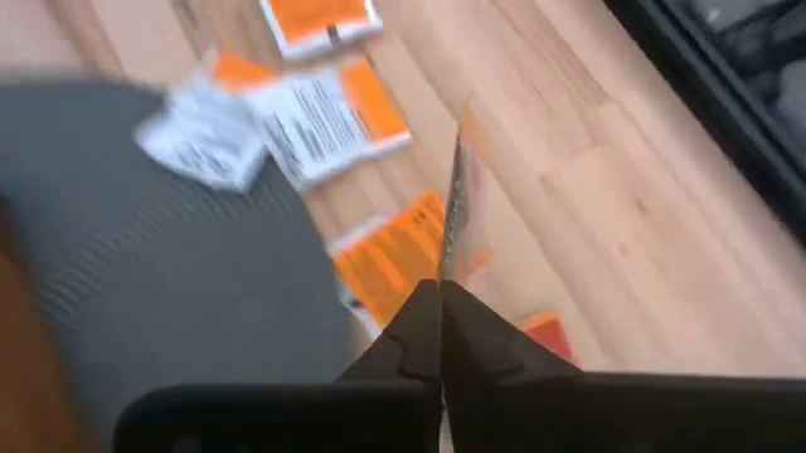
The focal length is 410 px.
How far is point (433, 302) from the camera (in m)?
0.09
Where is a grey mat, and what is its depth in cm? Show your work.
Pixel: (165, 290)
Opposite edges: (36, 280), (291, 187)
Size in the image = √((291 − 36)² + (280 − 187)²) = 271 px
Physical size ≈ 14.5 cm
Depth = focal length × physical size / size in the image = 410 × 14.5 / 271 = 21.9 cm
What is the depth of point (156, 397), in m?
0.03
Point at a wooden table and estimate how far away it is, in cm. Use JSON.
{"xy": [567, 215], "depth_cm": 23.3}
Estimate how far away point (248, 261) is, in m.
0.22
